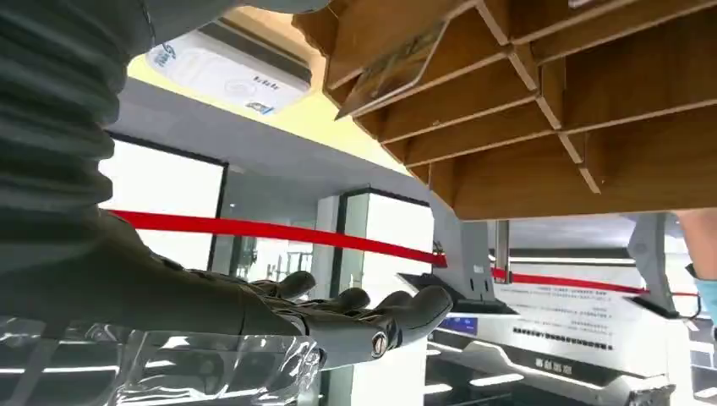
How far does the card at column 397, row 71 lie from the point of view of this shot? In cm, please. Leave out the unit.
15.6
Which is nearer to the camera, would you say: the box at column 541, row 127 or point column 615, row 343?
box at column 541, row 127
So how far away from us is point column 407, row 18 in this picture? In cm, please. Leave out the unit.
17.4
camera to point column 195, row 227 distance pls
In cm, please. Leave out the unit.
107.1
